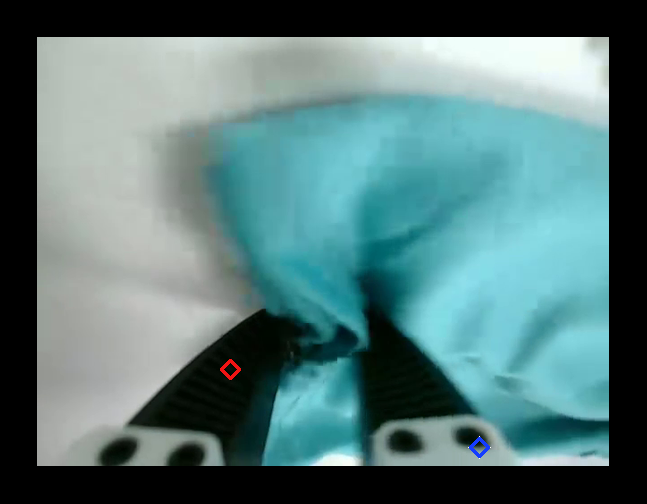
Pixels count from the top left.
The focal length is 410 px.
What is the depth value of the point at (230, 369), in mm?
Looks like 97 mm.
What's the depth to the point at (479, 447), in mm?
74 mm from the camera.
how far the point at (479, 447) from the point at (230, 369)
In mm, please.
About 55 mm, straight-line.
